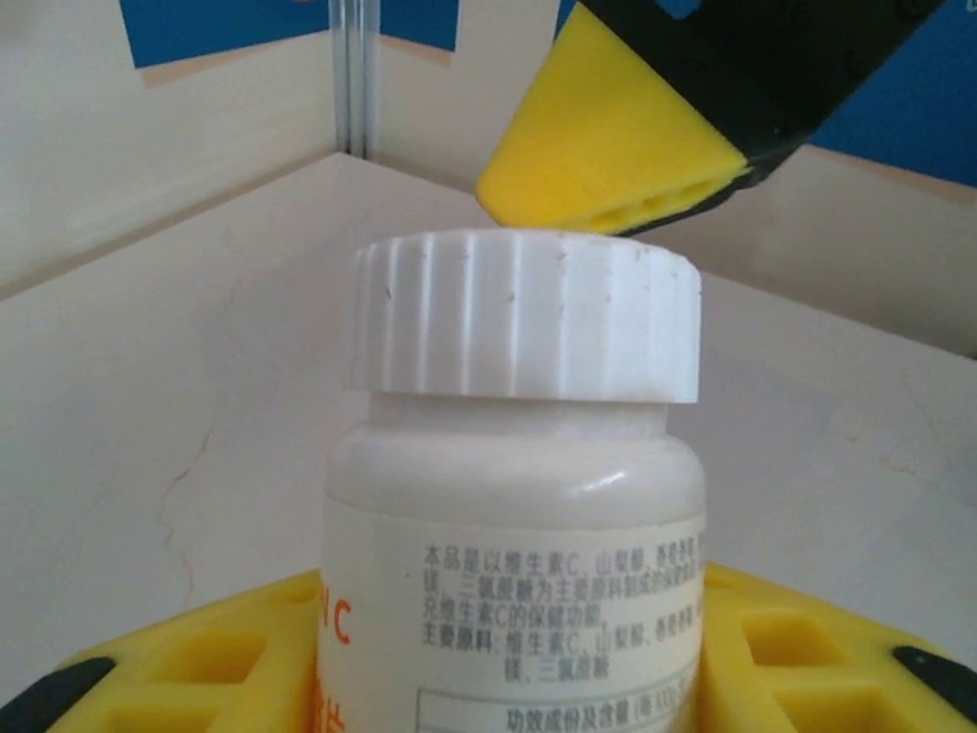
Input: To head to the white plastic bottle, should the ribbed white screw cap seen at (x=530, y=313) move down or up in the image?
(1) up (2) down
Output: 2
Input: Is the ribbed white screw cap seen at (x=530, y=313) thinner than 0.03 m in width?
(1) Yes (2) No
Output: 1
